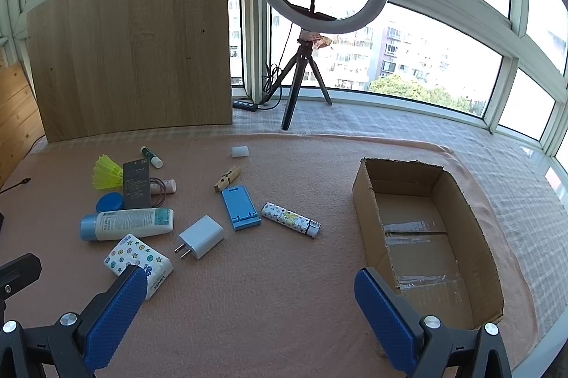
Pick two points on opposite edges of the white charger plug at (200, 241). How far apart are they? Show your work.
Physical span ≈ 3.8 cm
Endpoints: (188, 227), (208, 250)
Apparent span = sqrt((208 - 188)^2 + (250 - 227)^2) = 30 px
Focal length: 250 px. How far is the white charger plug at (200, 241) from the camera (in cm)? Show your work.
Distance = focal length * physical span / apparent span = 250 * 3.8 / 30 = 31.7 cm
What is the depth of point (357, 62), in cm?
55.7
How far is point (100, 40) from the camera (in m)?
0.389
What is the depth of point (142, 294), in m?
0.097
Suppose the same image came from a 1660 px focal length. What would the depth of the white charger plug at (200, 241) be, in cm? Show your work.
Distance = focal length * physical span / apparent span = 1660 * 3.8 / 30 = 210.3 cm
